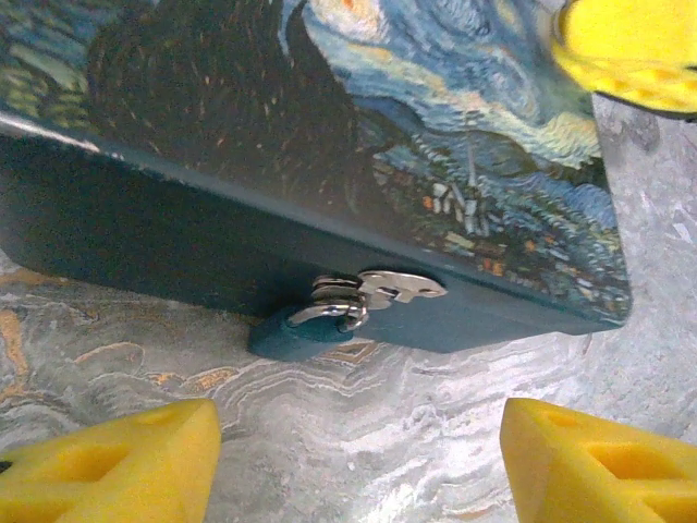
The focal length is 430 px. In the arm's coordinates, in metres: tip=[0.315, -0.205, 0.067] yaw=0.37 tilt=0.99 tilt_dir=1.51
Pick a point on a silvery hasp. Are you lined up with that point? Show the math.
Silvery hasp: at (376, 290)
Where the gripper would land, going straight down: (268, 430)
Gap right in the image ≈ 0.002 m
Gap up in the image ≈ 0.029 m
Image right, in the arm's axes = (cos(yaw), sin(yaw)) = (cos(0.37), sin(0.37)) = (0.932, 0.362)
Image up, in the arm's axes = (-sin(yaw), cos(yaw)) = (-0.362, 0.932)
Move = gap right × image right + gap up × image up = 0.002 × (0.932, 0.362) + 0.029 × (-0.362, 0.932) = (-0.009, 0.028) m
New position = tip + move = (0.315, -0.205) + (-0.009, 0.028) = (0.306, -0.177) m
Length of the move = √((-0.009)² + 0.028²) = 0.029 m
Lined up (within 0.02 m)? 0.029 ≥ 0.02, so no
